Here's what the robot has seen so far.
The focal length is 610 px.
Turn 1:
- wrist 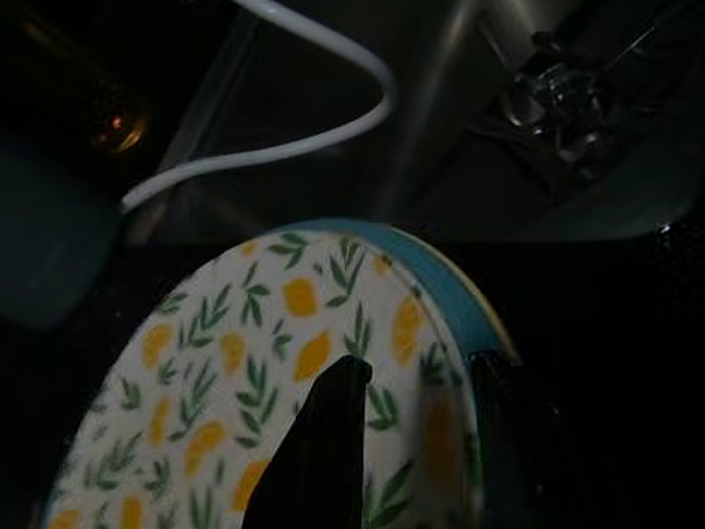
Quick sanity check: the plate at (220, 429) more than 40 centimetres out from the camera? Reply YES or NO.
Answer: NO
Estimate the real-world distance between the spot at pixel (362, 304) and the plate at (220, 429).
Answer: 7.0 centimetres
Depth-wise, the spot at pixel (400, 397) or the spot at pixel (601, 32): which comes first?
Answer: the spot at pixel (400, 397)
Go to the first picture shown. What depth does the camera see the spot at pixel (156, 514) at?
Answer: 21.0 centimetres
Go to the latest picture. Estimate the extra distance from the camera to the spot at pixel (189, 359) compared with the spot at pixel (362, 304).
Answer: 5.5 centimetres
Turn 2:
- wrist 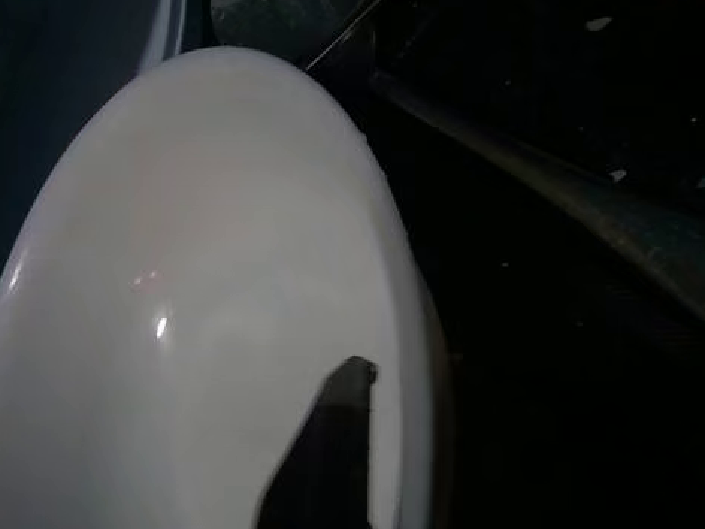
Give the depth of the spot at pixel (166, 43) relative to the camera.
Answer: 24.0 centimetres
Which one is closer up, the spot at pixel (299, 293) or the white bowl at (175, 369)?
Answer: the spot at pixel (299, 293)
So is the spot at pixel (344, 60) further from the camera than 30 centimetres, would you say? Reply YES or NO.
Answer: NO
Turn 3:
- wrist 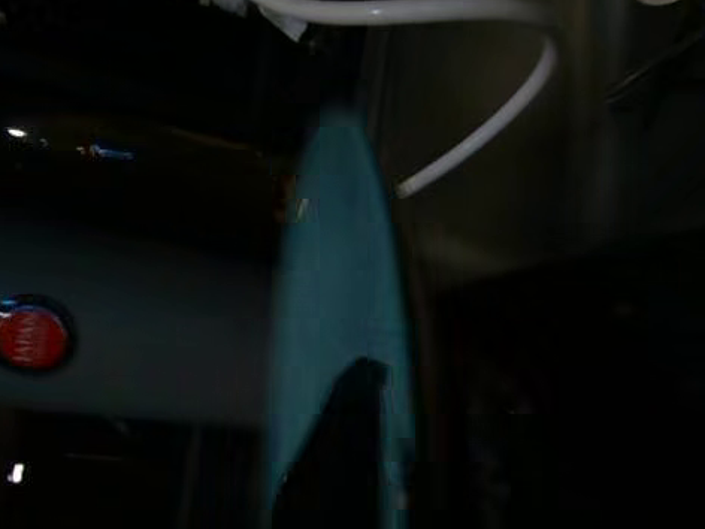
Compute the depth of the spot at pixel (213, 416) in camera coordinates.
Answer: 38.8 centimetres
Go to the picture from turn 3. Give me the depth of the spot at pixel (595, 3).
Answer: 53.0 centimetres
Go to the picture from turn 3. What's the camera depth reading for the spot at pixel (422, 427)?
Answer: 8.0 centimetres
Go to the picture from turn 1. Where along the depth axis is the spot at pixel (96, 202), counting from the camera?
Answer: 43.0 centimetres
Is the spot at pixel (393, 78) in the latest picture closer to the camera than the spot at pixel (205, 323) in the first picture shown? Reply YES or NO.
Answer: NO
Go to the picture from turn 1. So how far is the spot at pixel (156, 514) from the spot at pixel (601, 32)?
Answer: 52.5 centimetres
